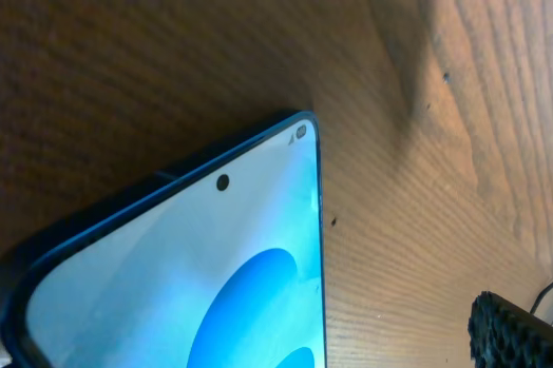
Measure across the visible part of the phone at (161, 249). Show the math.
Real span: about 7.6 cm
Edges: (40, 253), (320, 245)
Apparent span = sqrt((320 - 40)^2 + (253 - 245)^2) = 280 px
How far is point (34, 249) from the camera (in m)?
0.069
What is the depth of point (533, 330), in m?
0.072
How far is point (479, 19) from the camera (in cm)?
12.7
